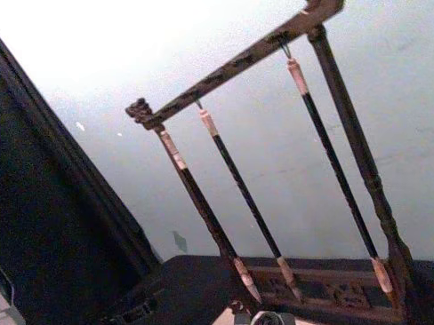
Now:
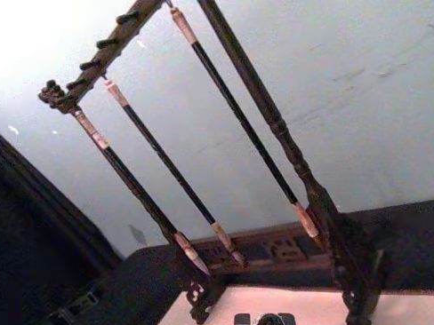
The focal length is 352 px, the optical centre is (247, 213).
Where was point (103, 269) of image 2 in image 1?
[141, 269]
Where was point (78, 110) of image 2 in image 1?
[164, 130]
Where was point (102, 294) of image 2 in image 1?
[156, 306]
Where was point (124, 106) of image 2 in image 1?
[214, 135]
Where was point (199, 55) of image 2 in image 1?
[307, 105]
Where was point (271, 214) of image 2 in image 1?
[325, 247]
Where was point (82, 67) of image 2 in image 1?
[181, 96]
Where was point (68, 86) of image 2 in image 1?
[162, 110]
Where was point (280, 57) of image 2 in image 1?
[366, 101]
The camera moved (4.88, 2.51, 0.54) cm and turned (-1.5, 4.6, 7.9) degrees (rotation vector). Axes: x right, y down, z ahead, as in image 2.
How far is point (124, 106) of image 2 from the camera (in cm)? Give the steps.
In image 1: (214, 135)
Lens distortion: small
Corrected for the turn = (214, 135) rotated by (1.5, -4.6, -7.9) degrees = (174, 132)
Shift in x = 174 - 124 = 50 px
Pixels from centre = 174 - 247 = -73 px
Depth = (focal length × move right - pixels from centre × move ahead) / shift = (352 × 4.88 - (-73) × 0.54) / 50 = (1717.76 - (-39.42)) / 50 = 1757.18 / 50 = 35.1 cm
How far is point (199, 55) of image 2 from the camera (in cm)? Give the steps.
In image 1: (307, 105)
Lens distortion: small
Corrected for the turn = (307, 105) rotated by (1.5, -4.6, -7.9) degrees = (263, 91)
Shift in x = 263 - 199 = 64 px
Pixels from centre = 263 - 247 = 16 px
Depth = (focal length × move right - pixels from centre × move ahead) / shift = (352 × 4.88 - 16 × 0.54) / 64 = (1717.76 - 8.64) / 64 = 1709.12 / 64 = 26.7 cm
